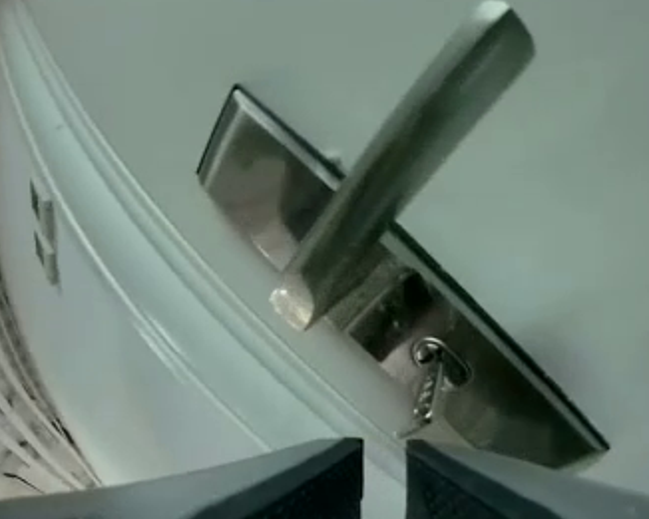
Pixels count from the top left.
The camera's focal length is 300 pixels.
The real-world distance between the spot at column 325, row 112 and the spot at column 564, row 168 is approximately 11.8 cm.
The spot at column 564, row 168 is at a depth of 10.2 cm.
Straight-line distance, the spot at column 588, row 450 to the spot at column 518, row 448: 4.6 cm.
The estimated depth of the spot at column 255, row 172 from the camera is 17.7 cm.
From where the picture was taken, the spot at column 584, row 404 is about 12.0 cm away.
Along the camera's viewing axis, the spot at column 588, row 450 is 11.8 cm out.
